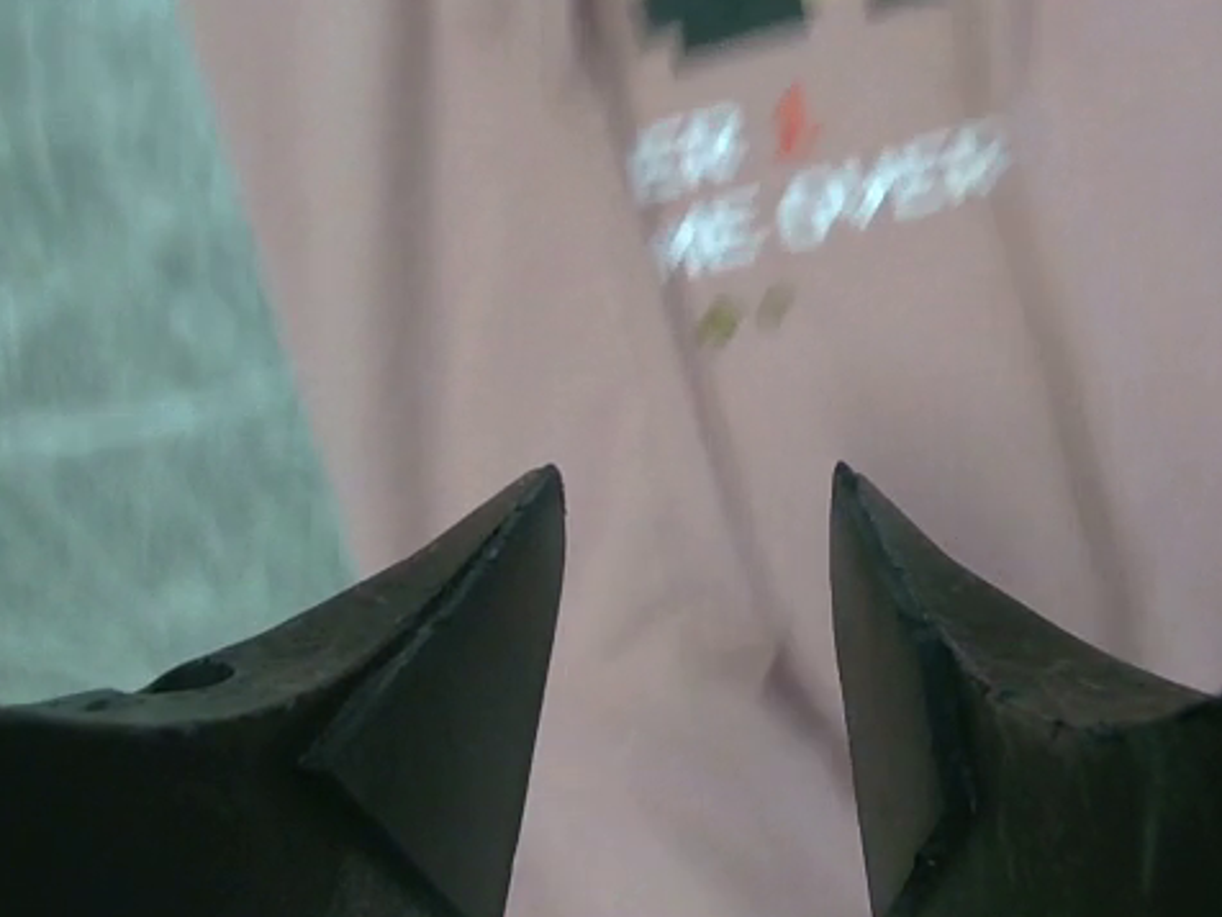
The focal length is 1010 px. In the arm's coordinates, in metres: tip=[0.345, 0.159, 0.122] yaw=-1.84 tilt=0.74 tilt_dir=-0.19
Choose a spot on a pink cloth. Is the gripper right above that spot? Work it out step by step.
Pink cloth: pixel (1115, 368)
Going straight down, the gripper lands at: (742, 387)
Gap right in the picture ≈ 0.092 m
Gap up in the picture ≈ 0.006 m
Picture right, in the arm's axes = (cos(yaw), sin(yaw)) = (cos(-1.84), sin(-1.84)) = (-0.266, -0.964)
Picture up, in the arm's axes = (-sin(yaw), cos(yaw)) = (0.964, -0.266)
Move = gap right · picture right + gap up · picture up = 0.092 · (-0.266, -0.964) + 0.006 · (0.964, -0.266) = (-0.019, -0.090) m
New position = tip + move = (0.345, 0.159) + (-0.019, -0.090) = (0.326, 0.069) m
Distance to move = √((-0.019)² + (-0.090)²) = 0.092 m
Lined up (within 0.02 m)? 0.092 ≥ 0.02, so no
